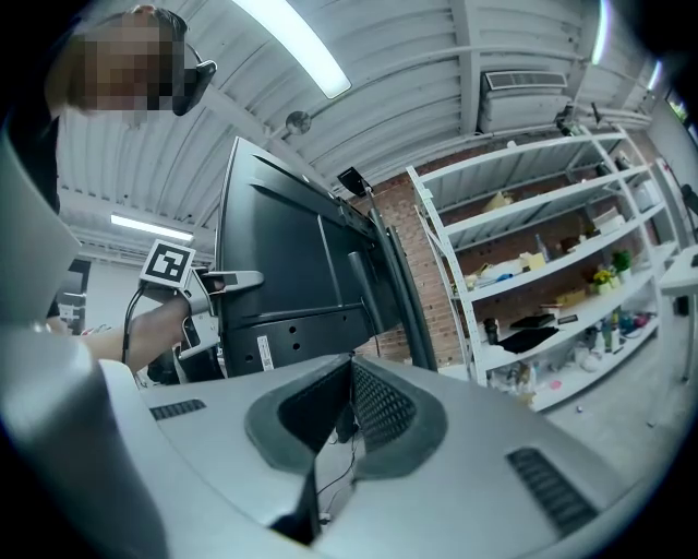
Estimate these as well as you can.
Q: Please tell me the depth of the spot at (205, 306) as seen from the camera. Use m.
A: approx. 0.176 m
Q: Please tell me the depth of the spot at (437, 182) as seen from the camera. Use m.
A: approx. 1.043 m
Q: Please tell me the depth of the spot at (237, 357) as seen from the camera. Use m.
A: approx. 0.202 m
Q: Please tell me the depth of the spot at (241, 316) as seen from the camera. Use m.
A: approx. 0.227 m
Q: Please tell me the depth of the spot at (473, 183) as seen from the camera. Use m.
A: approx. 1.097 m
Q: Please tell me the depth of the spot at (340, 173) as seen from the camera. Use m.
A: approx. 2.027 m
